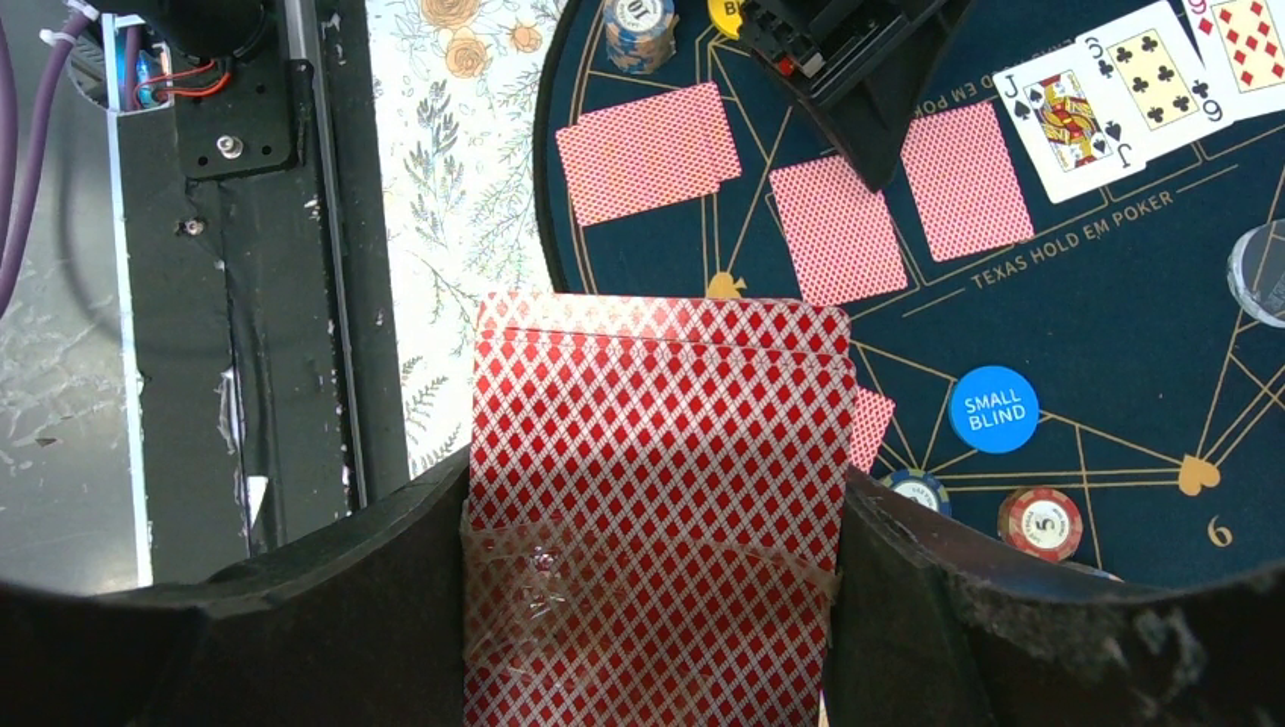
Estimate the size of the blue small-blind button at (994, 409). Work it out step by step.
Actual size ≈ 5.2 cm
Edge pixels: (949, 409), (1040, 409)
Size in pixels = 1040 - 949 = 91 px
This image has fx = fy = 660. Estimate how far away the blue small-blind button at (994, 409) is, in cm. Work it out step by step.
Depth = focal length × actual size / size in pixels = 660 × 5.2 / 91 = 37.7 cm
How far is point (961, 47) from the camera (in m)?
0.401
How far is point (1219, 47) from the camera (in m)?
0.397
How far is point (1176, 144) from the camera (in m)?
0.391
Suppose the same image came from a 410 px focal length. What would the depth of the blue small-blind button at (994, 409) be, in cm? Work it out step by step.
Depth = focal length × actual size / size in pixels = 410 × 5.2 / 91 = 23.4 cm
